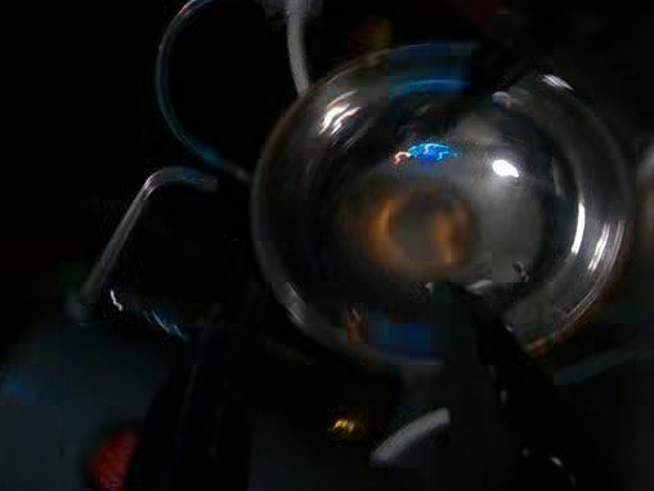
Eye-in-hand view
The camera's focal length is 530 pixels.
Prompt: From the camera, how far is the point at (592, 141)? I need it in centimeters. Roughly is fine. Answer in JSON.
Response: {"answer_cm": 22}

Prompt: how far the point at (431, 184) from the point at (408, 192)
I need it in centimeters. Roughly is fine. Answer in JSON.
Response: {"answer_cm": 1}

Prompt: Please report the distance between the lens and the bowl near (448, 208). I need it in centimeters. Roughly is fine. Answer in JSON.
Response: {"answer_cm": 23}

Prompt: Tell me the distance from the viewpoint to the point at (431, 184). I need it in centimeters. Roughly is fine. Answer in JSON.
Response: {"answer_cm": 24}

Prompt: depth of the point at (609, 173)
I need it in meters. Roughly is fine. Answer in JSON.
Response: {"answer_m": 0.21}

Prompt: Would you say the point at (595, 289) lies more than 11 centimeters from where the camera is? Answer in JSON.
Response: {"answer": true}

